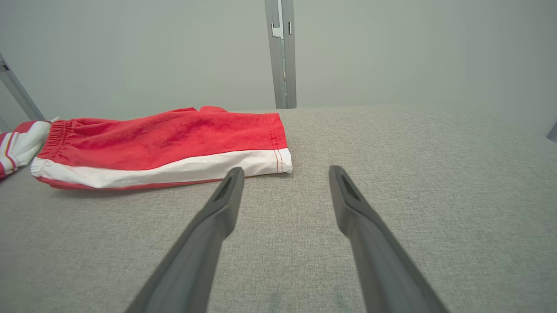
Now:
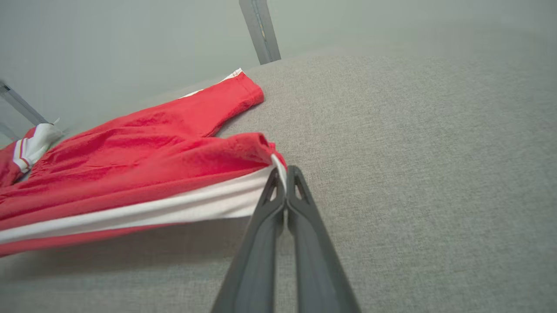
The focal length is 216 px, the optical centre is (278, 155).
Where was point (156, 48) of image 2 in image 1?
[177, 65]
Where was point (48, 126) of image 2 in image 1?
[45, 125]
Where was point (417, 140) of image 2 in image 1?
[463, 241]
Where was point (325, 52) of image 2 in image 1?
[353, 114]
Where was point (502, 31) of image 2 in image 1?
[522, 131]
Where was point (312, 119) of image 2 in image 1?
hidden
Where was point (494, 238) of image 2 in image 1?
out of view
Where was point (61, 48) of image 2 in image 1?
[78, 43]
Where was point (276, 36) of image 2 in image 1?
[297, 80]
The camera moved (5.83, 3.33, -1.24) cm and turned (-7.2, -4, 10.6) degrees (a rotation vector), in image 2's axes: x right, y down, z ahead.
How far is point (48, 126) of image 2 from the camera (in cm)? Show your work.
Same point in image 1: (45, 125)
Lens distortion: too large to triangulate
Estimated depth ~ 43.7 cm
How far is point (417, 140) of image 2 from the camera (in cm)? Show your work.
Same point in image 1: (463, 241)
Lens distortion: too large to triangulate
Estimated depth ~ 18.7 cm
